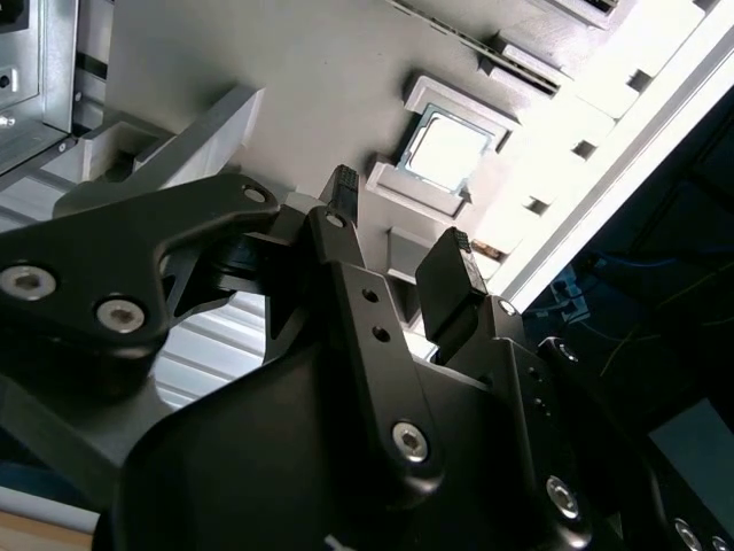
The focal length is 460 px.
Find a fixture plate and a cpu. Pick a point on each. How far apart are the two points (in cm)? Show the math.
Fixture plate: at (287, 68), depth ≈ 22.5 cm
Cpu: at (449, 149), depth ≈ 23.2 cm
Offset across the image ≈ 9.1 cm
Depth offset = 23.2 - 22.5 = 0.7 cm
Straight-line distance = √(offset across the image² + depth offset²) = √(9.1² + 0.7²) = 9.1 cm
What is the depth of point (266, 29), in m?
0.216
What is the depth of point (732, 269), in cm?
122.4
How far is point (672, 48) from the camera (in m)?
0.217
